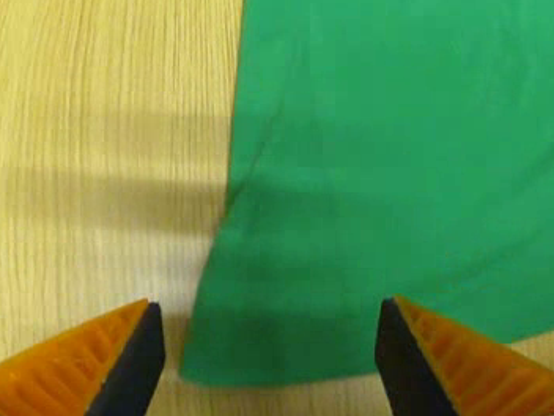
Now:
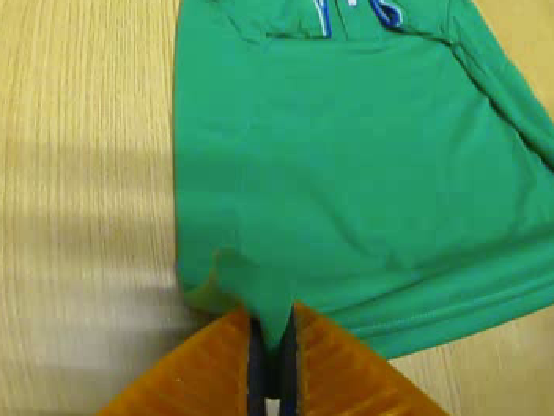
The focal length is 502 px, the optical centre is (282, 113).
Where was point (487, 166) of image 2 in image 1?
[548, 6]
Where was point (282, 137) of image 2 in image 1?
out of view
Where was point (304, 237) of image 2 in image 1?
[375, 36]
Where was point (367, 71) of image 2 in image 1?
out of view
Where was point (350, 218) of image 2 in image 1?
[419, 25]
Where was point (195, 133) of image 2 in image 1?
out of view
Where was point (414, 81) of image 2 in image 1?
out of view
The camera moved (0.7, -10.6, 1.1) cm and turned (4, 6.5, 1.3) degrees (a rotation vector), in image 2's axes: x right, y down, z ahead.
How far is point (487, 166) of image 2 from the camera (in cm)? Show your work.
Match in image 1: (548, 6)
Lens distortion: too large to triangulate
Depth by eye ≈ 31.6 cm
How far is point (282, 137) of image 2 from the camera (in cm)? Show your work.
Match in image 1: out of view, so can't triangulate
Depth by eye ≈ 29.6 cm
